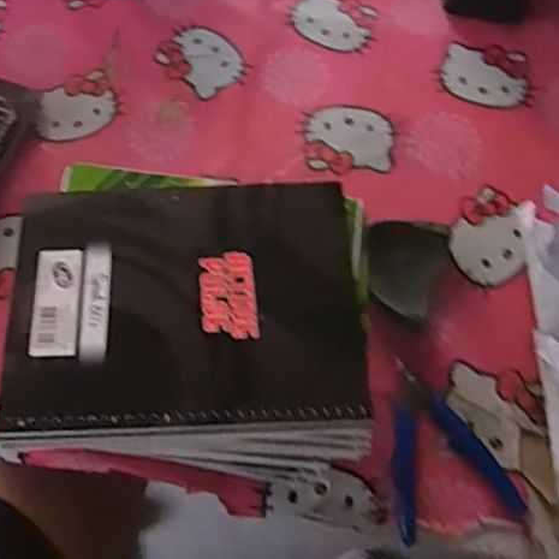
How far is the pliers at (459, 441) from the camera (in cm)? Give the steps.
Opposite edges: (404, 363), (405, 545)
True span across the line of sight: about 13.1 cm
Span in pixels = sqrt((405 - 404)^2 + (545 - 363)^2) = 182 px
Focal length: about 690 px
Depth = focal length * true span / span in pixels = 690 * 13.1 / 182 = 49.7 cm
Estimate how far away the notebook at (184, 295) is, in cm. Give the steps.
Opposite edges: (7, 319), (360, 302)
True span across the line of sight: about 20.4 cm
Span in pixels = sqrt((360 - 7)^2 + (319 - 302)^2) = 353 px
Depth = focal length * true span / span in pixels = 690 * 20.4 / 353 = 39.9 cm
